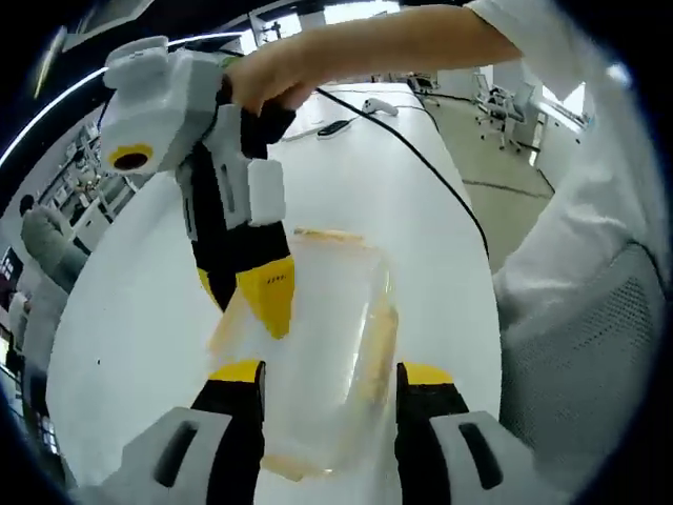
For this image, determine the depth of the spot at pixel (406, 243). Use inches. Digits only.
10
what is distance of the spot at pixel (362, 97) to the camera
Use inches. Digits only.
33
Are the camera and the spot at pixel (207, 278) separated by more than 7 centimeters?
Yep.
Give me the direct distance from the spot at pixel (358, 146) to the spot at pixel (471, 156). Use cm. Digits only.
217
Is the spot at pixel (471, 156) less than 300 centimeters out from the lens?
Yep.
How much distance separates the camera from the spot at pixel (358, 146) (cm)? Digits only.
46
